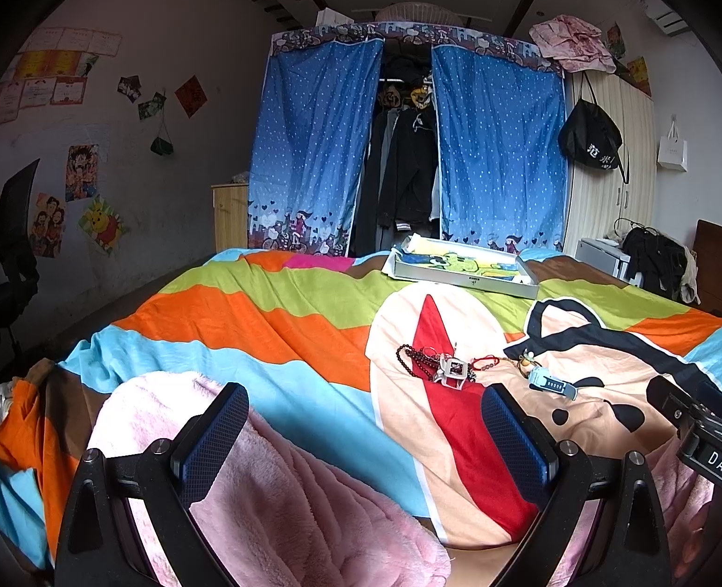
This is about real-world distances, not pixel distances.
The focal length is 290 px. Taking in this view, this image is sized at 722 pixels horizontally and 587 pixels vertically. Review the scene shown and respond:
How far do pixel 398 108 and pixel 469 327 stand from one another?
1194 mm

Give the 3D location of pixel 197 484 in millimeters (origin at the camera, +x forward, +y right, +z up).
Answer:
(61, -49, -56)

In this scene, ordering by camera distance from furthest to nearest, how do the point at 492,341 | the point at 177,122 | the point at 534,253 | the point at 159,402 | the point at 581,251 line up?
the point at 177,122, the point at 581,251, the point at 534,253, the point at 492,341, the point at 159,402

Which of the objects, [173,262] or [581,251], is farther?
[173,262]

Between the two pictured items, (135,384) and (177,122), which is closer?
(135,384)

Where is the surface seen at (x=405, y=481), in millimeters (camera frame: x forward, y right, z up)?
(242, 44, -189)

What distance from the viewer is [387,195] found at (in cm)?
130.9

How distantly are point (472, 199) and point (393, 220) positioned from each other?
1.334 ft

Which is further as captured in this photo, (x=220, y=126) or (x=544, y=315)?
(x=220, y=126)

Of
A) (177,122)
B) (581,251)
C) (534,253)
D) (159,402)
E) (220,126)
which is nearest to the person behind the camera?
(159,402)

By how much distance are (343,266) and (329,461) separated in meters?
0.66

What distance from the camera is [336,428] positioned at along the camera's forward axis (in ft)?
0.99

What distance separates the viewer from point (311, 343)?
1.535 feet

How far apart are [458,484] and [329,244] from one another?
124.7cm

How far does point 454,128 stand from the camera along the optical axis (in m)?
1.13

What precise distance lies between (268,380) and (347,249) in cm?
114.0

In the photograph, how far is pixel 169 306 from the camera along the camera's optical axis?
21.09 inches

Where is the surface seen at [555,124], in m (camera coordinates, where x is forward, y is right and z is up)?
(0.981, 0.948, 0.843)

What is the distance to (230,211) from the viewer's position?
166.6 centimetres

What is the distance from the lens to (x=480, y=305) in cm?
56.9

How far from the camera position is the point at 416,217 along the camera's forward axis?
142.0 centimetres

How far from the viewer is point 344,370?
405mm

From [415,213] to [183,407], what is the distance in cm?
138.9
